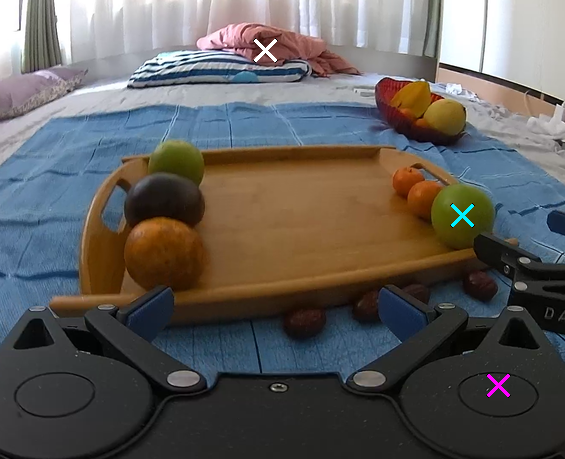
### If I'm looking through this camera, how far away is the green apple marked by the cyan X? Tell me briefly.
Depth: 23.0cm.

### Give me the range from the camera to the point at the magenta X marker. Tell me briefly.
It's about 5.1cm away.

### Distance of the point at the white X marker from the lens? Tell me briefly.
The point at the white X marker sits about 107.9cm away.

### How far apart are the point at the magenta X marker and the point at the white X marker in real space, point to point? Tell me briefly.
126.0cm or so.

